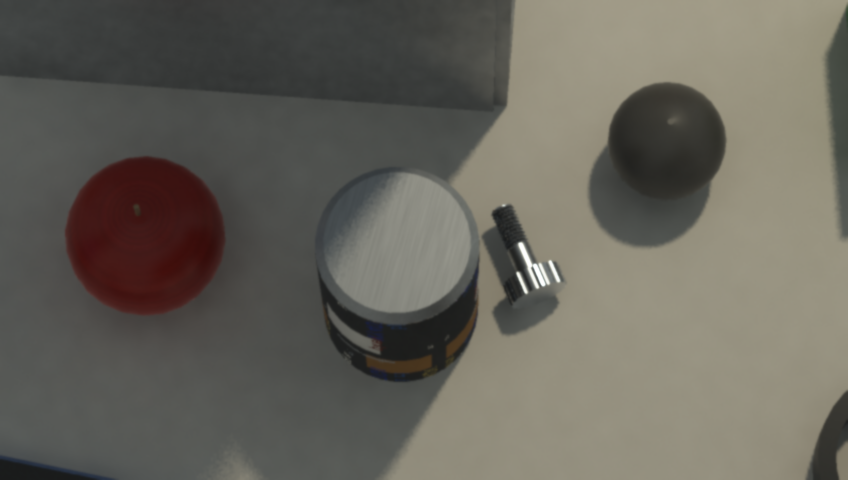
The Euclidean distance from the spot at pixel (598, 339) to the ball near (666, 141) measures 0.3 feet.
The estimated distance from the can near (398, 273) to the bolt near (525, 263) is 0.4 feet.
The ball near (666, 141) sits 4.9 feet from the camera.
The camera's distance to the spot at pixel (87, 242) comes out to 4.8 feet.
The distance of the spot at pixel (309, 68) from the spot at pixel (469, 222) is about 0.5 feet.
In this image, the depth of the bolt near (525, 263) is roughly 4.9 feet.
